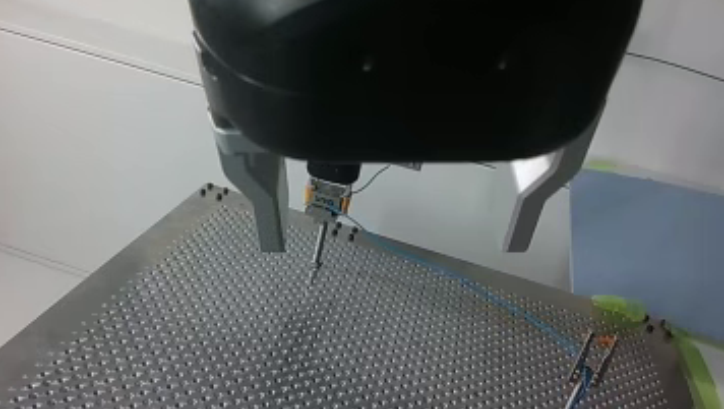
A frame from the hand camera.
How far into the scene is the point at column 607, row 285, counting from the camera? Round it. Answer in a sentence. It's about 114 centimetres away.
How far into the scene is the point at column 491, row 381, counting from the camera? Round it. Answer in a sentence. It's about 79 centimetres away.
How far into the scene is the point at column 389, row 178, counting from the camera? Round it. Answer in a sentence. It's about 153 centimetres away.
How far into the scene is the point at column 635, row 383, counting from the camera? Round it. Answer in a sentence. It's about 86 centimetres away.
